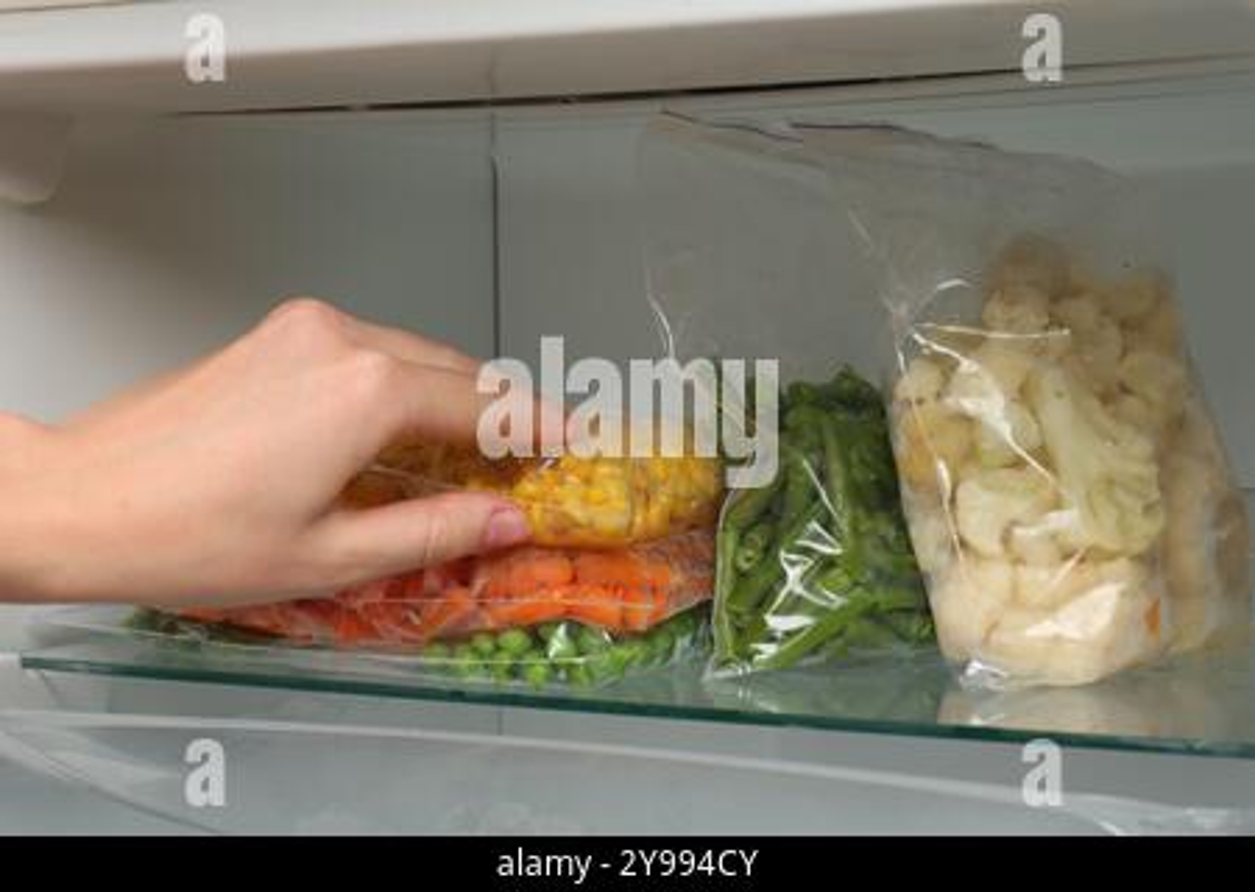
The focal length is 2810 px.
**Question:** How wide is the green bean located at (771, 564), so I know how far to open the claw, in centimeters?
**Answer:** 1 centimeter.

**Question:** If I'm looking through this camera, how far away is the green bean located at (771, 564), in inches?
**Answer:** 41 inches.

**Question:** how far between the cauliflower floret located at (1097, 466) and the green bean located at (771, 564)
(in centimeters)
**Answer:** 13 centimeters.

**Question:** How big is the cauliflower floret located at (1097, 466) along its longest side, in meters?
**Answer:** 0.07 meters.

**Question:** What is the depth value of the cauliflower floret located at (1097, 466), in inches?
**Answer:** 39 inches.

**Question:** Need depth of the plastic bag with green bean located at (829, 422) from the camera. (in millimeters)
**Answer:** 1063 millimeters.

